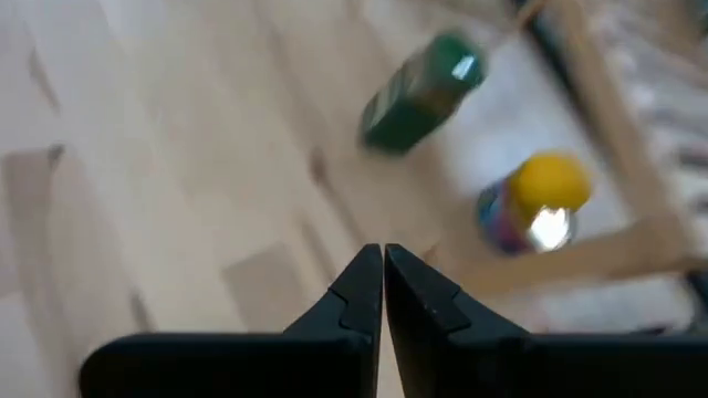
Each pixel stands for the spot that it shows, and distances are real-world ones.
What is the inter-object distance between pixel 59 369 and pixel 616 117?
0.306 meters

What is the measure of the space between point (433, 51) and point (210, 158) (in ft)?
0.539

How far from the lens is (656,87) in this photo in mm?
207

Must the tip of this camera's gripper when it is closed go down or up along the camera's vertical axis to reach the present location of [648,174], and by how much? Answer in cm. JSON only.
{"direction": "up", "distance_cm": 3.1}

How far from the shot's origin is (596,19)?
0.200 metres

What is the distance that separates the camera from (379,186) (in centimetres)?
30.4

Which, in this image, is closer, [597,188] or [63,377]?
[63,377]

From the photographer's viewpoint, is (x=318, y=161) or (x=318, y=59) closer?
(x=318, y=161)

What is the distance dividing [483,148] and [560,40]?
0.942 feet

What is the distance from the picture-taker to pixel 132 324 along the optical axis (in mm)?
192

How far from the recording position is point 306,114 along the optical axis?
0.296 metres

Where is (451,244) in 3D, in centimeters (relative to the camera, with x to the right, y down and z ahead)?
(8.9, 4.1, 31.9)

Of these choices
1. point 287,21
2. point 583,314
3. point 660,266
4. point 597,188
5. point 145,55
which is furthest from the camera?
point 597,188

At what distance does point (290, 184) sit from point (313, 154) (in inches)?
1.36

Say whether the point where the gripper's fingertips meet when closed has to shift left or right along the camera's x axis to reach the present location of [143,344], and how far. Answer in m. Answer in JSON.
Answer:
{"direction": "left", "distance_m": 0.031}

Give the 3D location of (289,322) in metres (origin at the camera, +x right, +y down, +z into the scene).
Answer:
(-0.040, 0.079, 0.231)

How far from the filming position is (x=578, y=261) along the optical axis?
0.649ft

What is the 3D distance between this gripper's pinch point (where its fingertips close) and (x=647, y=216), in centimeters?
14.5

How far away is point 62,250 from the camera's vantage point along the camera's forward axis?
18.9 centimetres

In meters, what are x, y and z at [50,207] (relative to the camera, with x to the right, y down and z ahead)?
(-0.164, 0.004, 0.193)

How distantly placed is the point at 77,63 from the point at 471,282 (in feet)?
0.993

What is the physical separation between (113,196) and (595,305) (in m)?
0.452

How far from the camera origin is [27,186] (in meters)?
0.192

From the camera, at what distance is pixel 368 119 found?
11.66 inches

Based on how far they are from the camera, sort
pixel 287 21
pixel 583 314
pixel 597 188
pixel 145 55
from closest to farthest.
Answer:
pixel 145 55
pixel 287 21
pixel 583 314
pixel 597 188

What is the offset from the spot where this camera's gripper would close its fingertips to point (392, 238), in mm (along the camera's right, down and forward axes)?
(22, 13, 182)

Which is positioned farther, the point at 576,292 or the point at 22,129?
the point at 576,292
